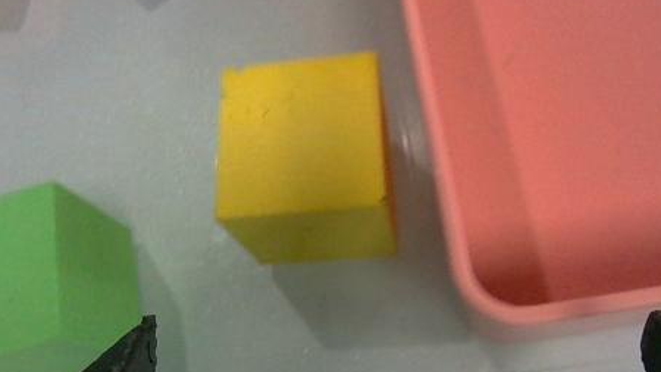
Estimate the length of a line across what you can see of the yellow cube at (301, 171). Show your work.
Real size ≈ 8.3 cm
Endpoints: (290, 61), (310, 261)
Apparent size = √((310 - 290)² + (261 - 61)²) = 201 px
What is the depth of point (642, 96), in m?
0.261
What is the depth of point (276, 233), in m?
0.219
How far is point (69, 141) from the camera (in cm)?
30.4
